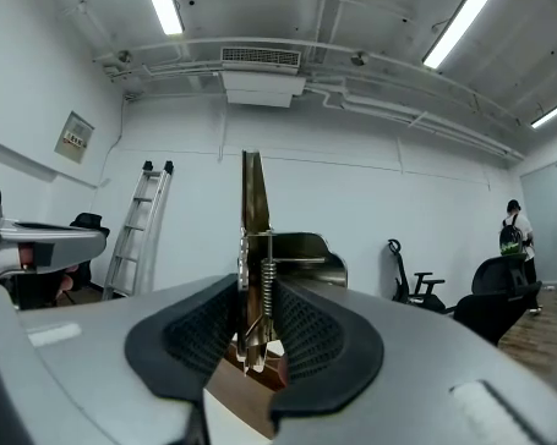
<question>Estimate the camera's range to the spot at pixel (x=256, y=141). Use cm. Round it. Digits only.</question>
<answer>1047</answer>
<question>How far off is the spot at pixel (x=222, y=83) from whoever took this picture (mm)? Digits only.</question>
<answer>9496</answer>
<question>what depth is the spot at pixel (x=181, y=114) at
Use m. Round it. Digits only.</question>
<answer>10.15</answer>
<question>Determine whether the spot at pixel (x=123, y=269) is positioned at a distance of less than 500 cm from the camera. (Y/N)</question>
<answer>N.</answer>
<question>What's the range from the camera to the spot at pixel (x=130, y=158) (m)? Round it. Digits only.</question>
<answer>9.37</answer>
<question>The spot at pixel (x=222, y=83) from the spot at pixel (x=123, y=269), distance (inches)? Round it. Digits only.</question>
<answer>512</answer>
